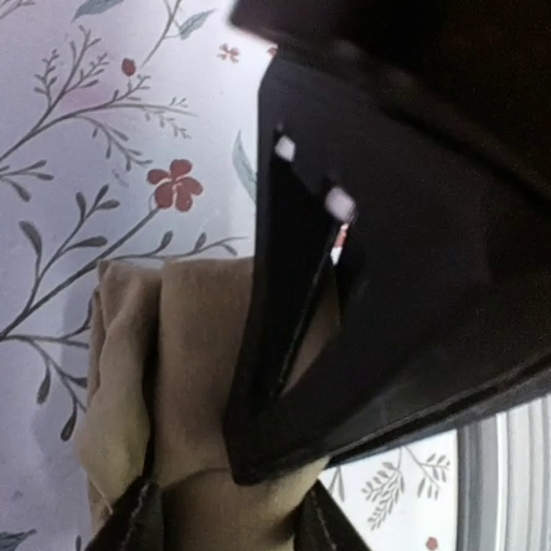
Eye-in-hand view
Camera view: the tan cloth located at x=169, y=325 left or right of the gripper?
left
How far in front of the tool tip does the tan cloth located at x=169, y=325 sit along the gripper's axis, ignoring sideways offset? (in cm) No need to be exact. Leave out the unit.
2
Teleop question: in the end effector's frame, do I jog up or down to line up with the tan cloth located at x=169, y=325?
up
